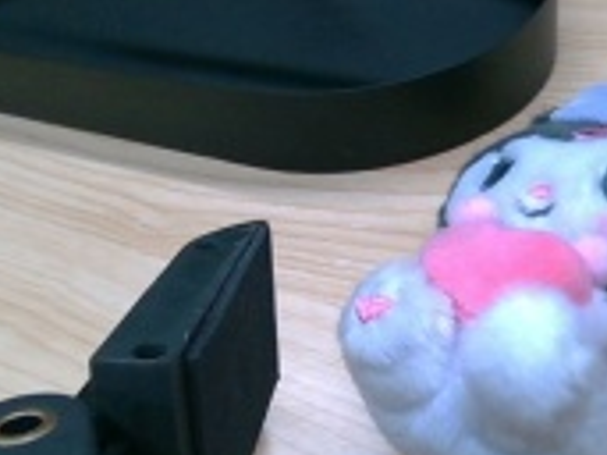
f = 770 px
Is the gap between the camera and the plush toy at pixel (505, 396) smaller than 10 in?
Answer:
Yes
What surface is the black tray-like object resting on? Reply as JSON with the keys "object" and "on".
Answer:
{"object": "black tray-like object", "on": "light wood-grain surface"}
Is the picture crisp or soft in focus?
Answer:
Soft and slightly blurry
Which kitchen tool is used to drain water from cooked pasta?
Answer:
A colander
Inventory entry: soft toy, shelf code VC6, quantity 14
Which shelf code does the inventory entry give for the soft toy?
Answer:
The shelf code is VC6.
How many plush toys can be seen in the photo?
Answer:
There is one plush toy.
